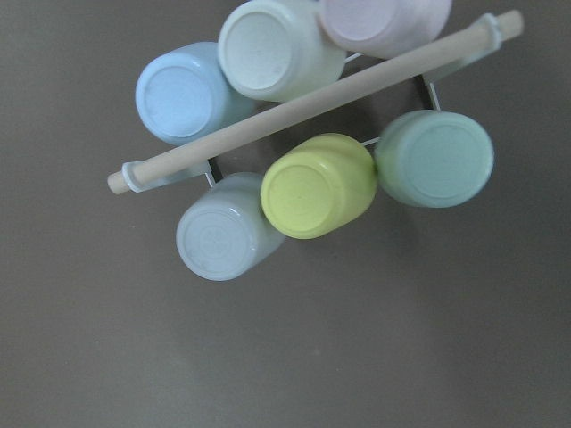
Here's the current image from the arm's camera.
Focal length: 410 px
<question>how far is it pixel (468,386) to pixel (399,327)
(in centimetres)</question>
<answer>10.2 centimetres</answer>
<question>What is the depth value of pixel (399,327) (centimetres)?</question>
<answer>44.9 centimetres</answer>
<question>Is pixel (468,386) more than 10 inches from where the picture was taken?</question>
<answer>Yes</answer>
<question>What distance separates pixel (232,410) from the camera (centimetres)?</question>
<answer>48.8 centimetres</answer>
